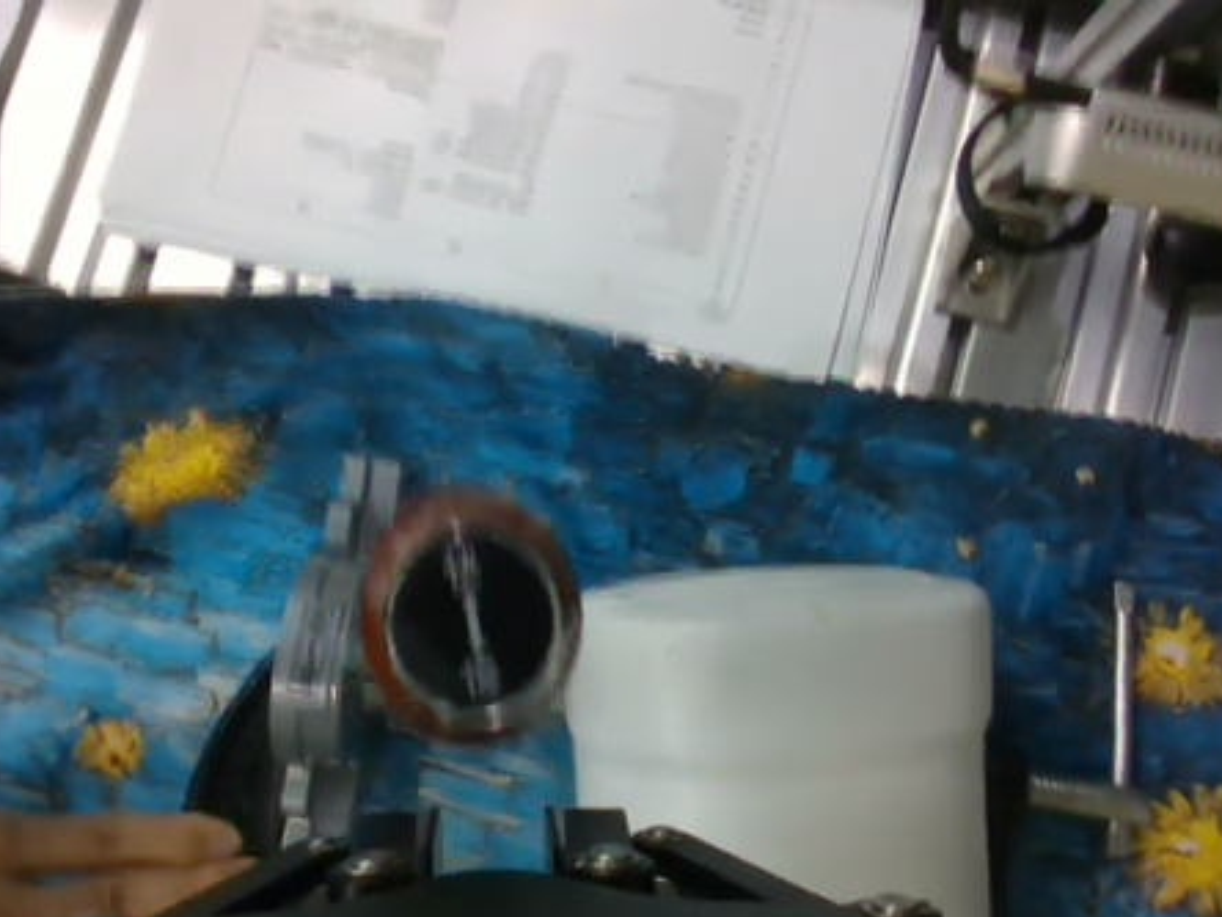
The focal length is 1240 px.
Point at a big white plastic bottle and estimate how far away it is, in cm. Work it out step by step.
Position in the image: (777, 689)
Opposite edges: (579, 781), (981, 778)
Size in the image = √((981 - 579)² + (781 - 778)²) = 402 px
Real size ≈ 11.7 cm
Distance = focal length · real size / size in the image = 1240 · 11.7 / 402 = 36.1 cm
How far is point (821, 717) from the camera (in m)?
0.339
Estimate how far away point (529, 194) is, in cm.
49.8
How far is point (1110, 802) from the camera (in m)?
0.442
